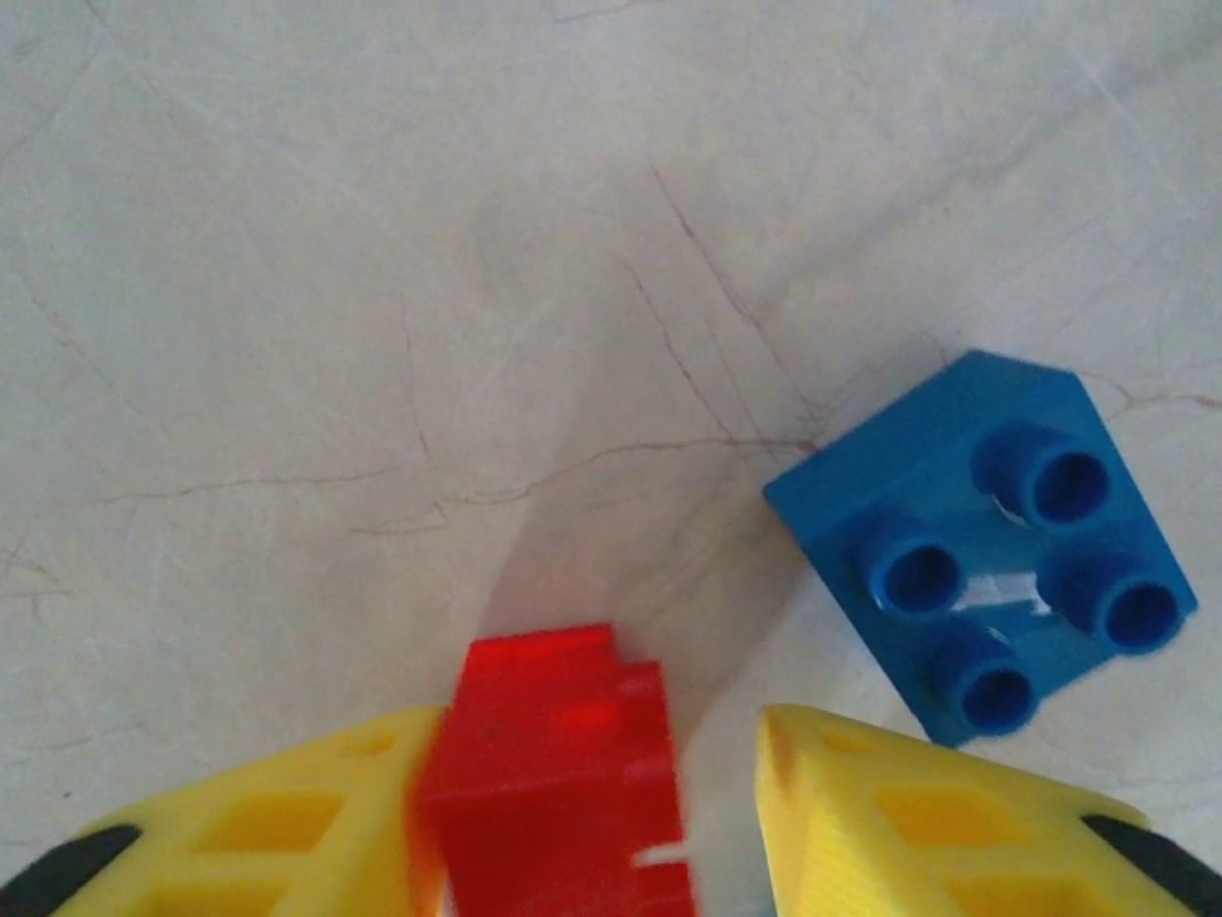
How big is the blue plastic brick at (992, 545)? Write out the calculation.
Physical size ≈ 3.5 cm
Opposite edges: (898, 401), (1078, 676)
Size in pixels = √((1078 - 898)² + (676 - 401)²) = 329 px
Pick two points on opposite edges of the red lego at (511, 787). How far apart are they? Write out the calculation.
Physical size ≈ 2.4 cm
Opposite edges: (418, 800), (674, 767)
Size in pixels = √((674 - 418)² + (800 - 767)²) = 258 px
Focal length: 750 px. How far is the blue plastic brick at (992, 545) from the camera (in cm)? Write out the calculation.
Distance = focal length · physical size / size in pixels = 750 · 3.5 / 329 = 8.0 cm
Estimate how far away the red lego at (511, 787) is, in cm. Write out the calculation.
Distance = focal length · physical size / size in pixels = 750 · 2.4 / 258 = 7.0 cm
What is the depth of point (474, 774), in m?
0.069
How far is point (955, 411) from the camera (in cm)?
7.9
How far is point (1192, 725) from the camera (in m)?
0.103
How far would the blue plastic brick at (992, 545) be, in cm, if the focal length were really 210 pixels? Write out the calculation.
Distance = focal length · physical size / size in pixels = 210 · 3.5 / 329 = 2.2 cm
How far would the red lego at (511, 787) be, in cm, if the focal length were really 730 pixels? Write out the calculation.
Distance = focal length · physical size / size in pixels = 730 · 2.4 / 258 = 6.8 cm
